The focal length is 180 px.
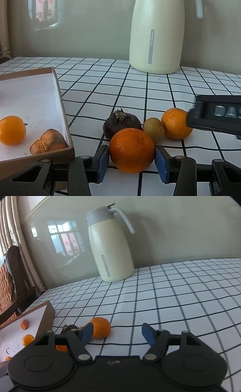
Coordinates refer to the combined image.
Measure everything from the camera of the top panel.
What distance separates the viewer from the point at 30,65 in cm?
47.2

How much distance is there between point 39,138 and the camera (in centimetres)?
19.1

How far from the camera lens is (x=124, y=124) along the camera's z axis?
0.19m

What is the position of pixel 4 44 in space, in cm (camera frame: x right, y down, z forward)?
(-45.1, -20.9, 55.5)

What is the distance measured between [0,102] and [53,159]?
21.9 cm

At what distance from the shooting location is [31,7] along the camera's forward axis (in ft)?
1.71

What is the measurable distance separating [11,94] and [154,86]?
10.72 inches

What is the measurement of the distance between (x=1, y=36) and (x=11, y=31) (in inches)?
1.85

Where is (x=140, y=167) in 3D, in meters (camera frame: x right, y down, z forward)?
(0.015, 0.052, 0.127)

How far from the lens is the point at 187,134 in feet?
0.63

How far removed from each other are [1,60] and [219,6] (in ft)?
2.58

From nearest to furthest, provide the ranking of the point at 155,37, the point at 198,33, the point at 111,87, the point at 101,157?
the point at 101,157 → the point at 111,87 → the point at 155,37 → the point at 198,33

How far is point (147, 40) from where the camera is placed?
1.257 feet

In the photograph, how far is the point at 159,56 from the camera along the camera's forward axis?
393 millimetres

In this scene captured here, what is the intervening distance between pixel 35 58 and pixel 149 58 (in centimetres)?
37.7

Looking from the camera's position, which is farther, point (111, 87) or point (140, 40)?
point (140, 40)

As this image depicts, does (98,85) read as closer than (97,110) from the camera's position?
No

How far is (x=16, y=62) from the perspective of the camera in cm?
50.4

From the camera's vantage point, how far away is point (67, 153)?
0.383 ft

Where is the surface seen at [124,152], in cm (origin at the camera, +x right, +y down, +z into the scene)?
(0.3, 4.0, 12.6)

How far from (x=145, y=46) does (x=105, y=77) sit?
0.12 meters

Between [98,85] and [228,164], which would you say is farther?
[98,85]

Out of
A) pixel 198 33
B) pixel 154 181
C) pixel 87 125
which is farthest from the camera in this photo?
pixel 198 33
